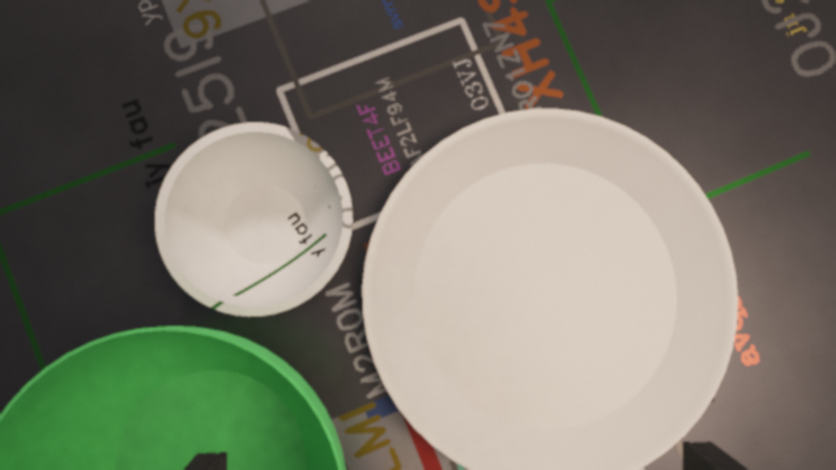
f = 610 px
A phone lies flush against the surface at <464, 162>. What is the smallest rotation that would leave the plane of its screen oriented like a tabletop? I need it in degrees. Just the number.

25

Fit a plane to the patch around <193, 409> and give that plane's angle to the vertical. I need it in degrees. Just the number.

90

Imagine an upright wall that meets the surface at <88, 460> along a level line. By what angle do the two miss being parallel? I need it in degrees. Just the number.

32

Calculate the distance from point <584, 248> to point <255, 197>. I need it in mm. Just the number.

152

